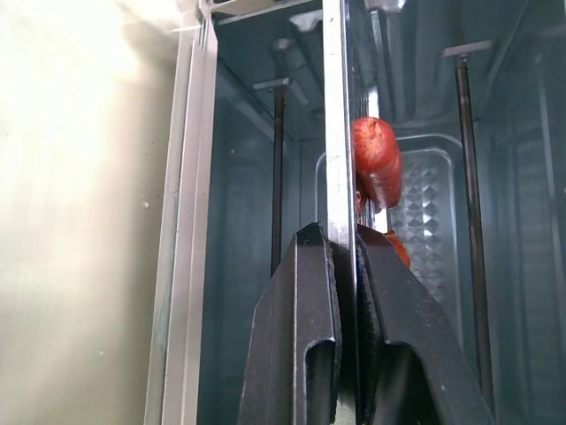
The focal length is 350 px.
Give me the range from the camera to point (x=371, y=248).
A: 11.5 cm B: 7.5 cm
B

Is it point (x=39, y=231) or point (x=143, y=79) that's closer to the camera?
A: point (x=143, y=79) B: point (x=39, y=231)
B

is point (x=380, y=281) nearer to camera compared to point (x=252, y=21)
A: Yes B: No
A

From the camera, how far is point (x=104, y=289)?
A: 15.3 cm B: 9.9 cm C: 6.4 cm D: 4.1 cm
A

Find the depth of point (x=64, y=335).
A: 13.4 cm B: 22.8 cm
A

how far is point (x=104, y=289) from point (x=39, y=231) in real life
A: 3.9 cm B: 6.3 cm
A

